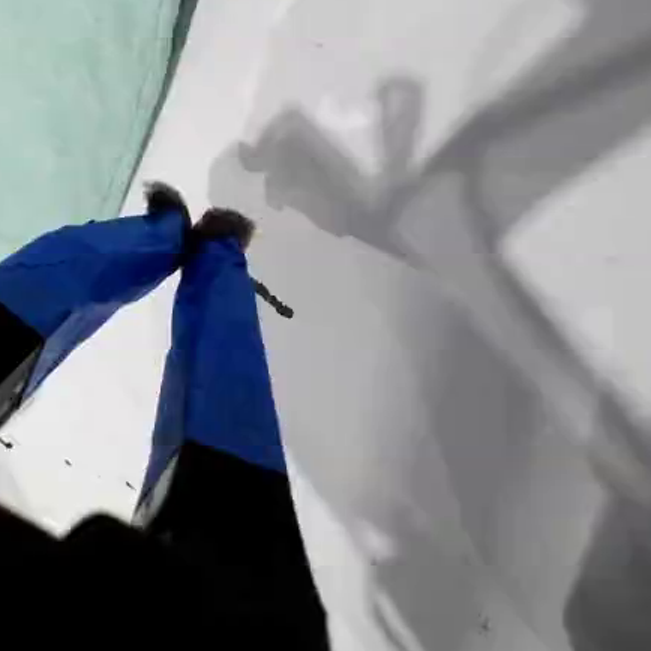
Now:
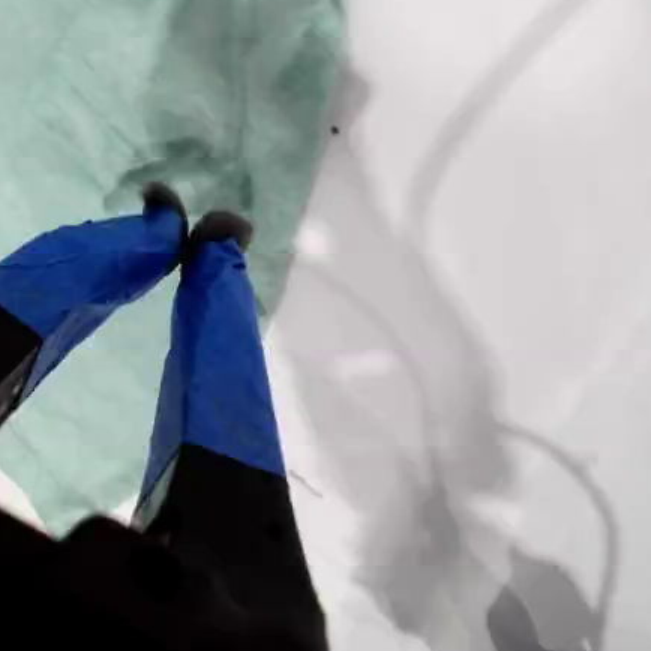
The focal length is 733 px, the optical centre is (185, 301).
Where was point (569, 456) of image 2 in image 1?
out of view
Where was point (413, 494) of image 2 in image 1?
[427, 424]
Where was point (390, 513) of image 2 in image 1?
[391, 463]
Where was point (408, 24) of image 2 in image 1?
out of view
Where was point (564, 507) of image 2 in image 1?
out of view
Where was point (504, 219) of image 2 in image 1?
out of view
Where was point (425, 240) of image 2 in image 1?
out of view
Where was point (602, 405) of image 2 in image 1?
out of view
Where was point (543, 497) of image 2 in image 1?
out of view
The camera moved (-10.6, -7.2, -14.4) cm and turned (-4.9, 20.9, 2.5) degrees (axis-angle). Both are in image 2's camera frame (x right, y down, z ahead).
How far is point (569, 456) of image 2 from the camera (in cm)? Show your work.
Same point in image 1: out of view, so can't triangulate
Depth by eye ≈ 28.0 cm
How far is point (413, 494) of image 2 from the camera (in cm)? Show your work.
Same point in image 1: (427, 424)
Lens distortion: small
With the camera's turn undone = (427, 424) rotated by (4.9, -20.9, -2.5) degrees = (154, 351)
Parallax in x = 154 − 413 = -259 px
Pixels from centre = 154 − 185 = -31 px
Depth = (focal length × move right − pixels from centre × move ahead) ÷ parallax = (733 × (-10.6) − (-31) × (-14.4)) ÷ (-259) = (-7769.8 − 446.4) ÷ (-259) = -8216.2 ÷ (-259) = 31.7 cm
